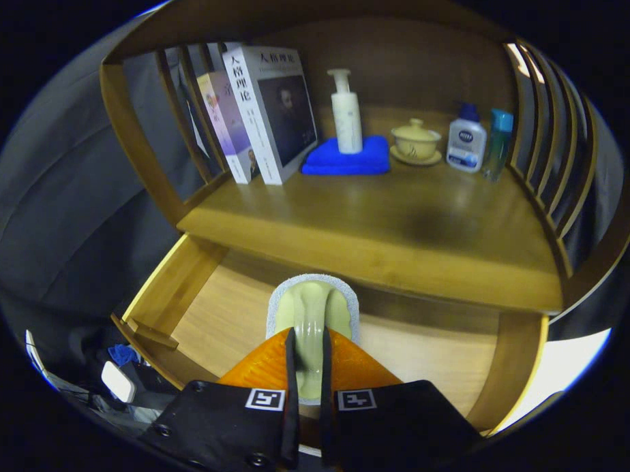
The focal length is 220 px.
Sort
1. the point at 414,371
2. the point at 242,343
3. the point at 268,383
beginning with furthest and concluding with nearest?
1. the point at 242,343
2. the point at 414,371
3. the point at 268,383

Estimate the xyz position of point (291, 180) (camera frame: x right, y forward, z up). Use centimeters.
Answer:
(-3.7, 34.2, 10.0)

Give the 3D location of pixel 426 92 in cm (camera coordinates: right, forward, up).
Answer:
(20.0, 28.2, 29.8)

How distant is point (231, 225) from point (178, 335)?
23.6 centimetres

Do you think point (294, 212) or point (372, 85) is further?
point (372, 85)

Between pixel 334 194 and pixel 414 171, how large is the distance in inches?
5.57

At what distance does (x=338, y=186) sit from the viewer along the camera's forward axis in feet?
1.009

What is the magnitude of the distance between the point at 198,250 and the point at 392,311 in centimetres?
31.8

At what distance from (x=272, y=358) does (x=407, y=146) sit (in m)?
0.342

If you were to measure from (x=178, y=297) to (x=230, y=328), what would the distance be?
0.365 ft

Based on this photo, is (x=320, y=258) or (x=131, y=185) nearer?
(x=320, y=258)

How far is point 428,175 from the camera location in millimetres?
301

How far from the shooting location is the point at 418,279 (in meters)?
0.179

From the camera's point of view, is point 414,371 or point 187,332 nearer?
point 414,371

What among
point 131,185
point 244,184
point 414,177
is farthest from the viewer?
point 131,185

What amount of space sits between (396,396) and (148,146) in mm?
380

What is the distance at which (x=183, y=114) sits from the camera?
0.256m

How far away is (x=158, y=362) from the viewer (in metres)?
0.169

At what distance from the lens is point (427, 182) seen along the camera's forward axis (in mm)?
287

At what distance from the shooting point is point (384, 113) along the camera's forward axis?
13.88 inches

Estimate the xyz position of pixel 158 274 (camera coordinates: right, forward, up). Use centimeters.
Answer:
(-23.7, 27.3, -6.4)

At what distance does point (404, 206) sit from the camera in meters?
0.256

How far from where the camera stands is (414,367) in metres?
0.198
